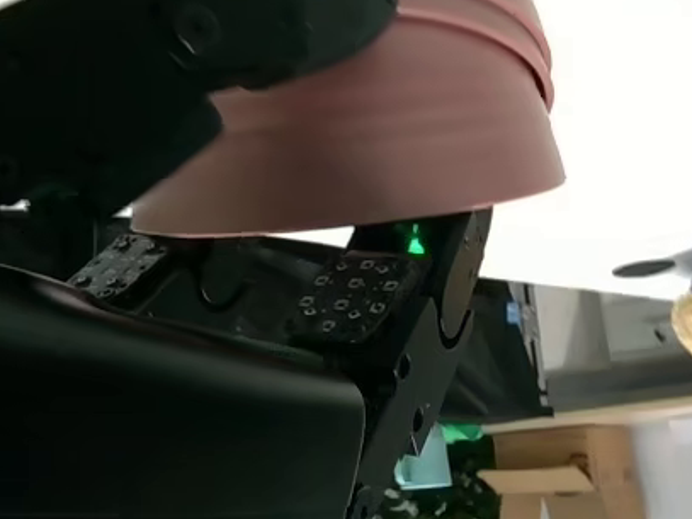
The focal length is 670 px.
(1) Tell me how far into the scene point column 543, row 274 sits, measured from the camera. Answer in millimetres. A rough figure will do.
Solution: 626
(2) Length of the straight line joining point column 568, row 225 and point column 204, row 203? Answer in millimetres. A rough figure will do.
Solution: 427
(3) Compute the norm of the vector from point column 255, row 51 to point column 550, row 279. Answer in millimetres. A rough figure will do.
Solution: 595
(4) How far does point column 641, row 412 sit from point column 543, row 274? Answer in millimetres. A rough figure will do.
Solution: 1285
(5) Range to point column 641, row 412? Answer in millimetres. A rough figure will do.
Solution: 1711
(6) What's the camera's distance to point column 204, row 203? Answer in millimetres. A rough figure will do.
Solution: 122
